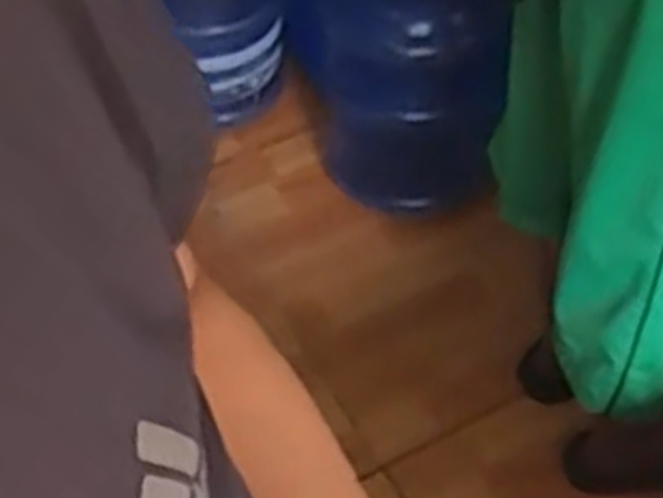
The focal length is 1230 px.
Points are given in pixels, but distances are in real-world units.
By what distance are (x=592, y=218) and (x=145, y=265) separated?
951 mm

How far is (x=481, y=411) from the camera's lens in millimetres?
1708

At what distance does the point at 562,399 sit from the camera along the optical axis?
1.640 m

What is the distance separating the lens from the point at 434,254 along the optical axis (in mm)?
1785

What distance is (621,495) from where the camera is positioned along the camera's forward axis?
61.89 inches

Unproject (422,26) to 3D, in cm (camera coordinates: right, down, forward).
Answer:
(11.7, -28.1, 157.9)

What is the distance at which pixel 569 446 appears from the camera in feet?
5.318

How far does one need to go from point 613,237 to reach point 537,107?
0.152 m

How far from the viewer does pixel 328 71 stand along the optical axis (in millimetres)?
1784

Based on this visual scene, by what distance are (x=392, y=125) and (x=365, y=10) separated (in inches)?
7.17

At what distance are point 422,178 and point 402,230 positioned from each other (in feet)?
0.309

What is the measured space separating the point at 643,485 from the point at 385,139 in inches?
23.85

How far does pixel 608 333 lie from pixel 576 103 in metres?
0.248

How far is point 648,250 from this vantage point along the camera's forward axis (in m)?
1.126

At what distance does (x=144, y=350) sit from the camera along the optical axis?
0.827 ft

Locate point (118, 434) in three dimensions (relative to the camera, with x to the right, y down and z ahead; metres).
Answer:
(-0.041, 0.036, 0.241)

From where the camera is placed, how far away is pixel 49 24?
24.7 cm

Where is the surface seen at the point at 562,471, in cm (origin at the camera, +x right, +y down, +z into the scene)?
(31.1, 29.9, 162.2)
